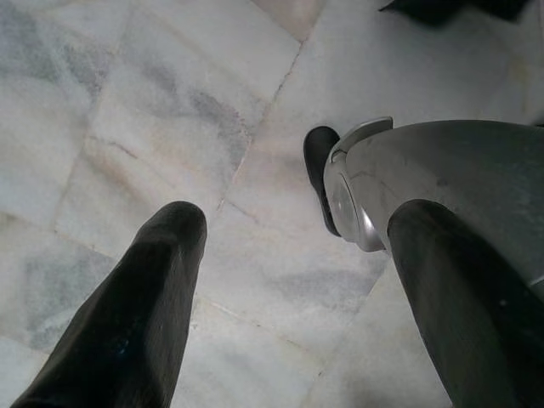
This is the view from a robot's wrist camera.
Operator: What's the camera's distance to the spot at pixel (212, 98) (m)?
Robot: About 0.58 m from the camera.
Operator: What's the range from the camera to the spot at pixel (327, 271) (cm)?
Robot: 62 cm.
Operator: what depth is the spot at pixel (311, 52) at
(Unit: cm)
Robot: Maybe 55 cm.
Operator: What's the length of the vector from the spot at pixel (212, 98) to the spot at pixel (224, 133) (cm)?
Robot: I get 6 cm.
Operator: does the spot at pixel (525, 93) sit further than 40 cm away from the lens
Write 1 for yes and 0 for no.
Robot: 1
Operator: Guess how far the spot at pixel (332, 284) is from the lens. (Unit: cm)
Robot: Its depth is about 62 cm.
